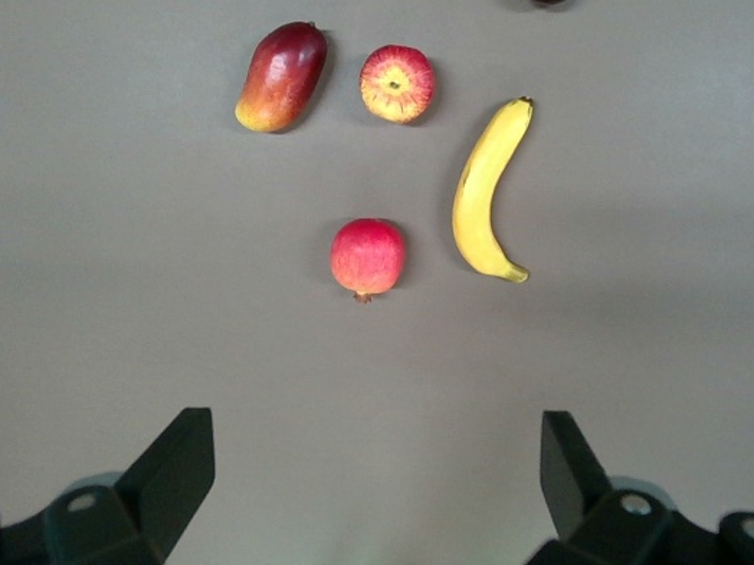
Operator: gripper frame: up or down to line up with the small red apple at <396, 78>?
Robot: up
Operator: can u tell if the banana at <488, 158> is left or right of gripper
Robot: right
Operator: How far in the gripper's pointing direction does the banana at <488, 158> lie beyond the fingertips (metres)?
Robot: approx. 0.400 m
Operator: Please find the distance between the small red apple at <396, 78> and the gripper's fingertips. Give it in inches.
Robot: approx. 16.2 in
